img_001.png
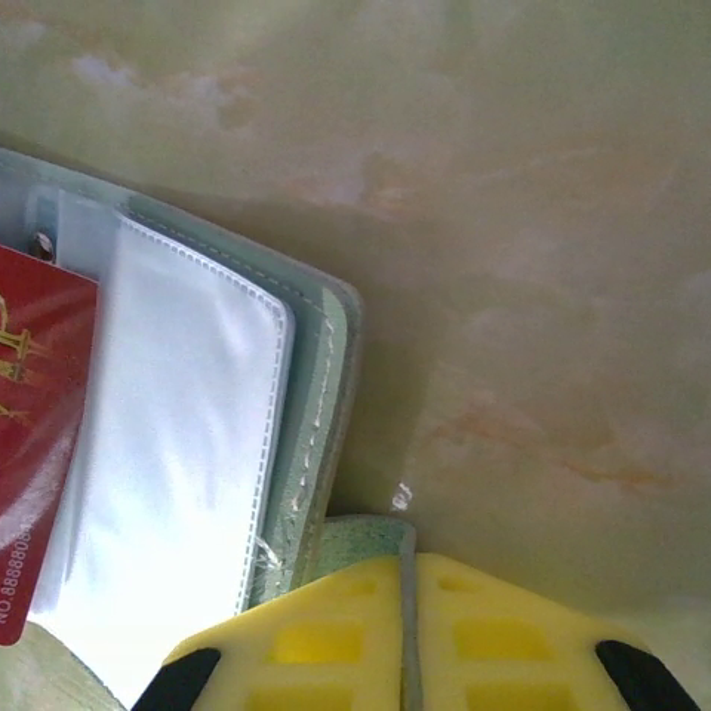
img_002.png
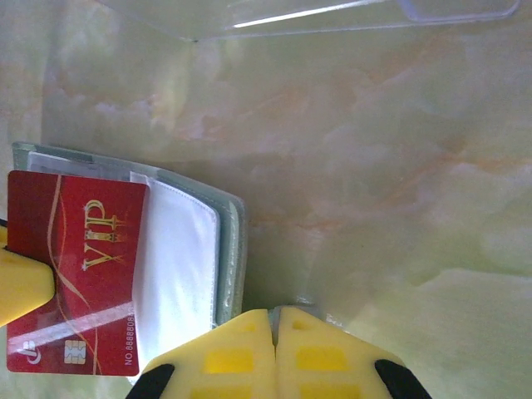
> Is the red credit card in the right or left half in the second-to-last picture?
left
